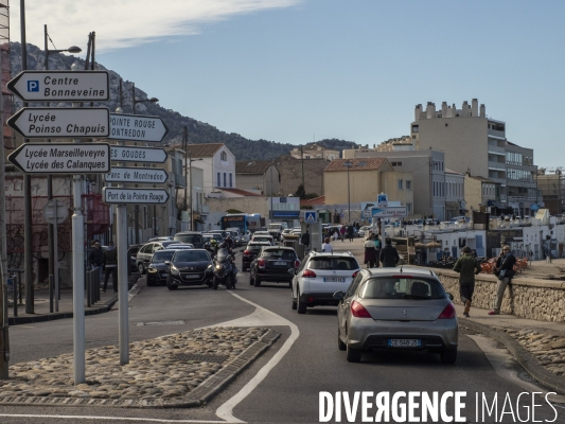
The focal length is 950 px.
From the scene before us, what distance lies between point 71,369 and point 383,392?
4322 mm

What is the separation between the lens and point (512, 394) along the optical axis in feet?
36.1

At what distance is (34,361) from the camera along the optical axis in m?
13.7

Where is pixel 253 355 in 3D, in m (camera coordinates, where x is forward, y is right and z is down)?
(14.14, -0.43, 2.13)

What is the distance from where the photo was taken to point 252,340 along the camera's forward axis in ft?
53.0

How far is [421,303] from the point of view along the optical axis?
14.3 metres

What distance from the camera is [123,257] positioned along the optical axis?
1346 cm

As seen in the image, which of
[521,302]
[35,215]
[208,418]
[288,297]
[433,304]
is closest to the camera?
[208,418]

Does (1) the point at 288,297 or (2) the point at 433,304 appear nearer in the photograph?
(2) the point at 433,304

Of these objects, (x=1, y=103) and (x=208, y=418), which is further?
(x=1, y=103)

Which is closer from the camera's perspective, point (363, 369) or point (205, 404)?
point (205, 404)

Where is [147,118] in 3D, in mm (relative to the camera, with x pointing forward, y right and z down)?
(13598, -1924, -1341)

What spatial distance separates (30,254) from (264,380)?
1555 centimetres

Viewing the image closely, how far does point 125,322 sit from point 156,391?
274cm

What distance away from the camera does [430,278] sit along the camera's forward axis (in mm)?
14678

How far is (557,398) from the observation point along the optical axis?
36.2 ft

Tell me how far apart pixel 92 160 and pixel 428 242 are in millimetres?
68897

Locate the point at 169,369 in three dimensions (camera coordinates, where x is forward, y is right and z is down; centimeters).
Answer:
(1248, -149, 207)

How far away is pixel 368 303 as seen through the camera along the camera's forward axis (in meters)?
14.3

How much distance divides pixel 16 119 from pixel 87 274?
15.9 m

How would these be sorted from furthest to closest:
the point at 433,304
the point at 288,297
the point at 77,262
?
the point at 288,297 > the point at 433,304 > the point at 77,262

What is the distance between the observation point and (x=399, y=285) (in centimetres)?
1484

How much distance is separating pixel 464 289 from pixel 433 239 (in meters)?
56.1
